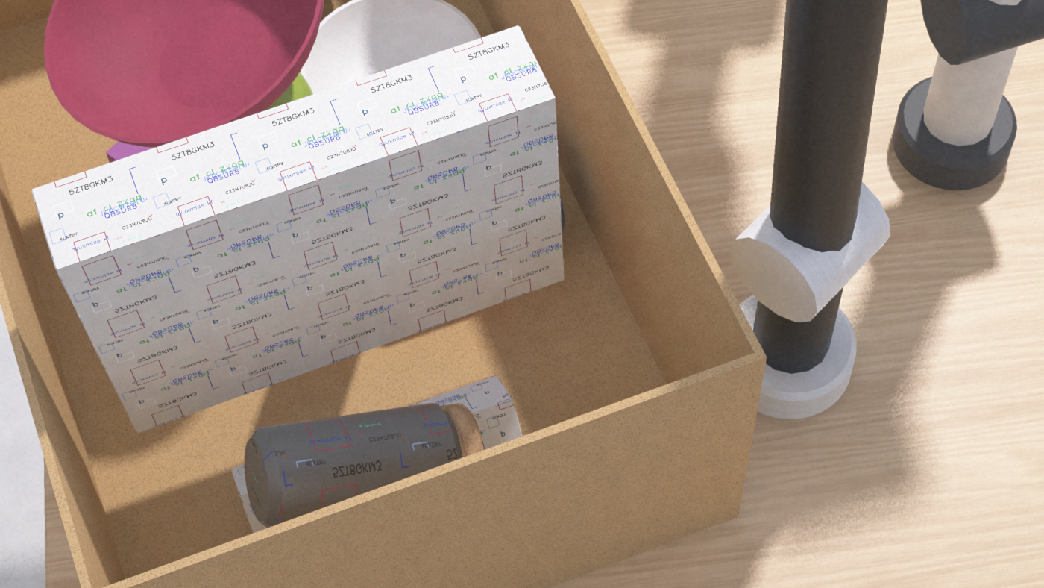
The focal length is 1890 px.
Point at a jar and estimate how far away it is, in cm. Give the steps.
Location: (350, 456)
Opposite edges: (246, 484), (464, 405)
Size in the image = sqrt((464 - 246)**2 + (484 - 405)**2) = 232 px
Actual size ~ 14.6 cm
Distance from the camera = focal length * actual size / size in the image = 1890 * 14.6 / 232 = 118.9 cm
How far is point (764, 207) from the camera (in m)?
1.39
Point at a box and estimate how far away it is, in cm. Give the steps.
Location: (313, 228)
Opposite edges: (77, 313), (557, 150)
Size in the image = sqrt((557 - 77)**2 + (313 - 150)**2) = 507 px
Actual size ~ 28.9 cm
Distance from the camera = focal length * actual size / size in the image = 1890 * 28.9 / 507 = 107.7 cm
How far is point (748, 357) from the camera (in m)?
1.08
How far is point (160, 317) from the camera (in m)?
1.09
